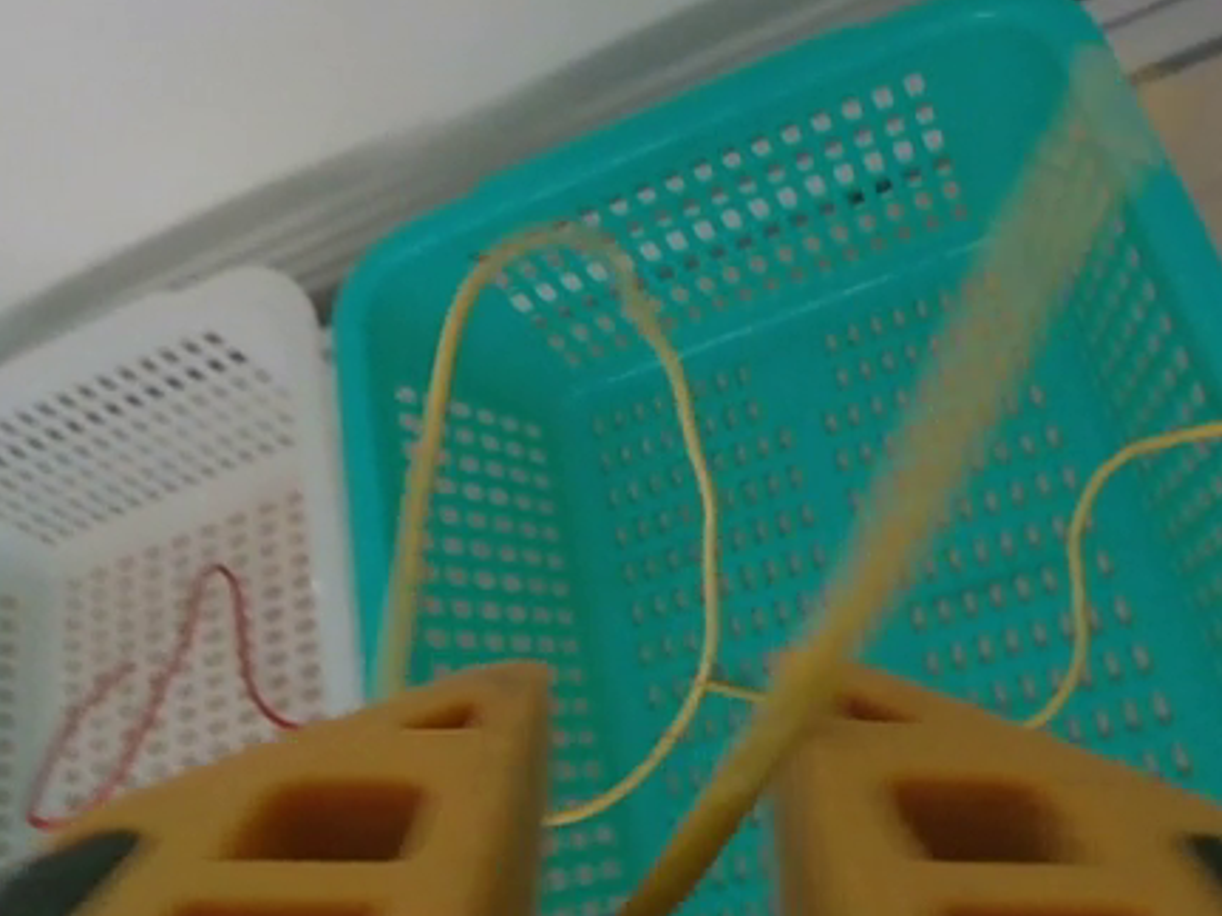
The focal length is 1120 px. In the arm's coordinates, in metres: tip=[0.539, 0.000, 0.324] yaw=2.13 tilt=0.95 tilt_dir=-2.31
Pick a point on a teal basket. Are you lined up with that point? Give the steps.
Teal basket: pixel (803, 205)
Where the gripper would land if lowered vertically: (1007, 792)
Error right in the picture ≈ -0.042 m
Error up in the picture ≈ 0.190 m
Picture right, in the arm's axes = (cos(yaw), sin(yaw)) = (cos(2.13), sin(2.13)) = (-0.531, 0.848)
Picture up, in the arm's axes = (-sin(yaw), cos(yaw)) = (-0.848, -0.531)
Move = error right × picture right + error up × picture up = -0.042 × (-0.531, 0.848) + 0.190 × (-0.848, -0.531) = (-0.139, -0.137) m
Target = tip + move = (0.539, 0.000) + (-0.139, -0.137) = (0.400, -0.137) m
Length of the move = √((-0.139)² + (-0.137)²) = 0.195 m
Lined up (within 0.02 m)? 0.195 ≥ 0.02, so no
